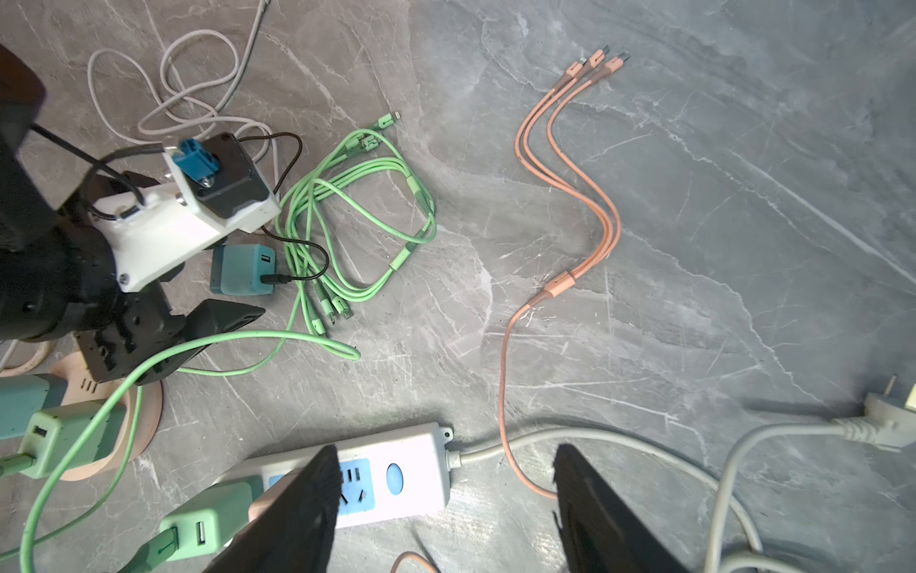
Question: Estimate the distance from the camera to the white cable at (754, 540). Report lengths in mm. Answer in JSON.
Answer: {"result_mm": 224}

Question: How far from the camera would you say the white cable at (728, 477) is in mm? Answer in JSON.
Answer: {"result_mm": 201}

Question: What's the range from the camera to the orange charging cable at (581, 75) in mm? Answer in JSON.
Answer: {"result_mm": 291}

